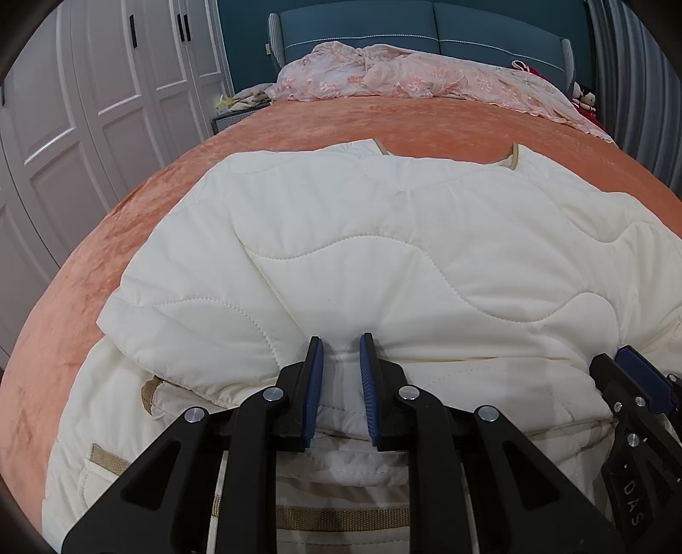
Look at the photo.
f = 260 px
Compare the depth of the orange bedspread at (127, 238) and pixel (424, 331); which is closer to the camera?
pixel (424, 331)
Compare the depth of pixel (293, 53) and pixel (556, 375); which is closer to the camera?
pixel (556, 375)
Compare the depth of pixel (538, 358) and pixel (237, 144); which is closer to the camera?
pixel (538, 358)
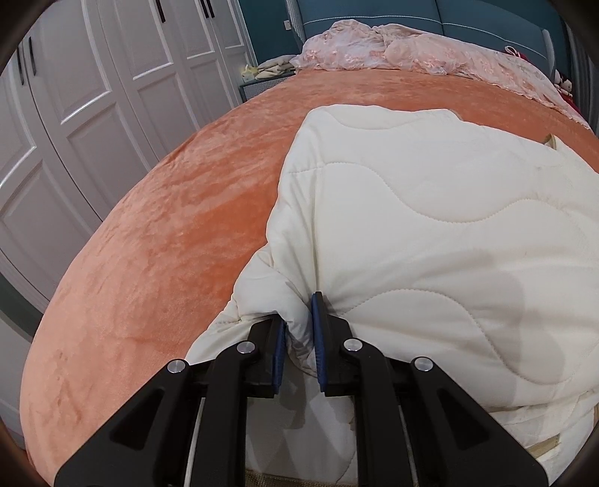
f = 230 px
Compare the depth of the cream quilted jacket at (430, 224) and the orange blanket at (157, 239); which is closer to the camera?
the cream quilted jacket
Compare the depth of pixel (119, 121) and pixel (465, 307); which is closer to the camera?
pixel (465, 307)
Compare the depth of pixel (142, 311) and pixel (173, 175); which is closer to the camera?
pixel (142, 311)
